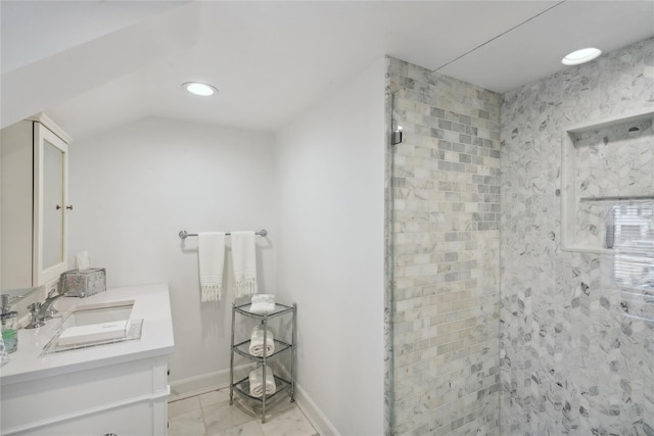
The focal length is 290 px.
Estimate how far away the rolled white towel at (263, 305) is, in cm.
221.1
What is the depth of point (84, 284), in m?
1.812
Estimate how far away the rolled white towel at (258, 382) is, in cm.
212.1
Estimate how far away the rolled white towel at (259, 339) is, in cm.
214.6
